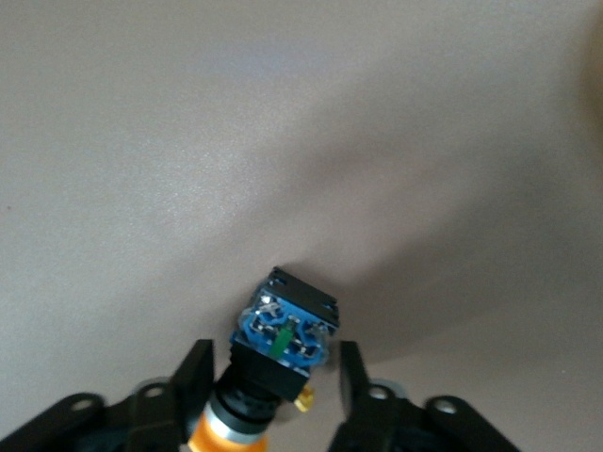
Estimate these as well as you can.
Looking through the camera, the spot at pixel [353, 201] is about 15.5 centimeters away.
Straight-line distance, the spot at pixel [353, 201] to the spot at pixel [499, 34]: 8.5 centimeters.
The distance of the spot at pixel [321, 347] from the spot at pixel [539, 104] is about 12.8 centimeters.
